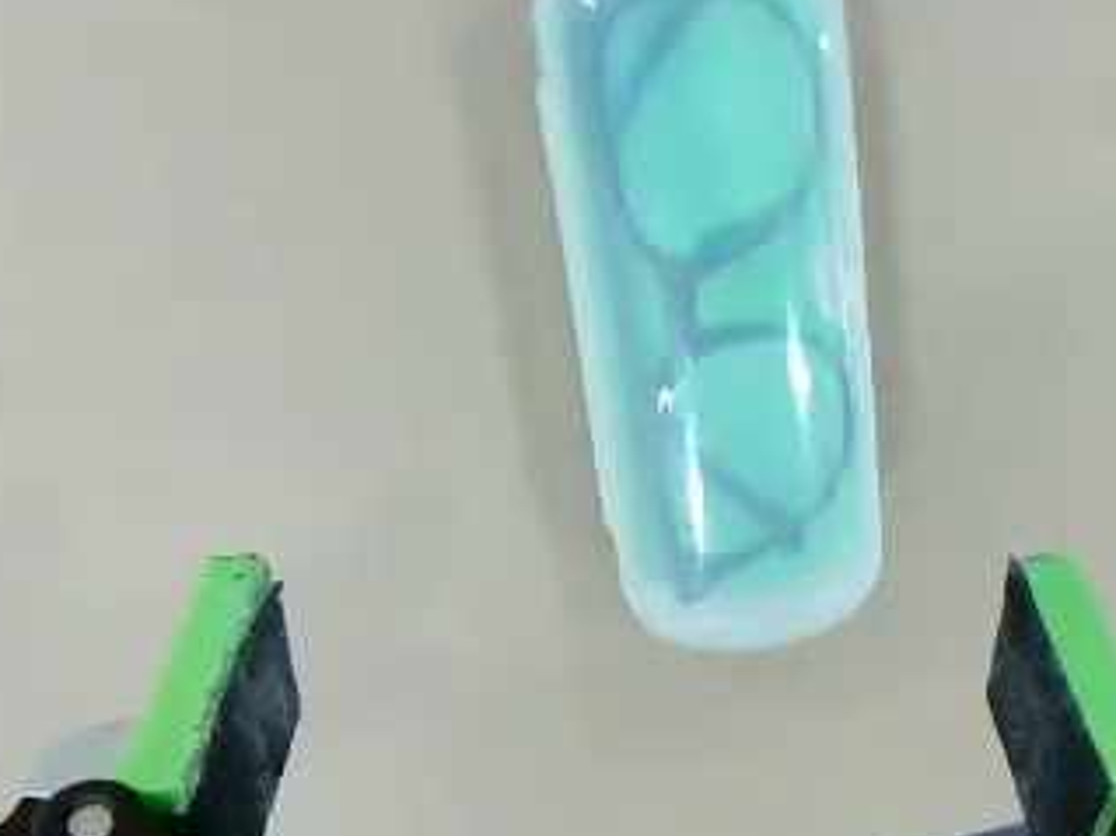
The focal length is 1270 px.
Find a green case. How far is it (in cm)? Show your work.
Pixel: (704, 323)
Edge pixels: (568, 290), (861, 269)
Size in the image = √((861 - 568)² + (290 - 269)²) = 294 px
Physical size ≈ 6.2 cm
Distance = focal length × physical size / size in the image = 1270 × 6.2 / 294 = 26.8 cm
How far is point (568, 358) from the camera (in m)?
0.284
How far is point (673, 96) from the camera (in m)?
0.248
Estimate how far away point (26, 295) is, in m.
0.266
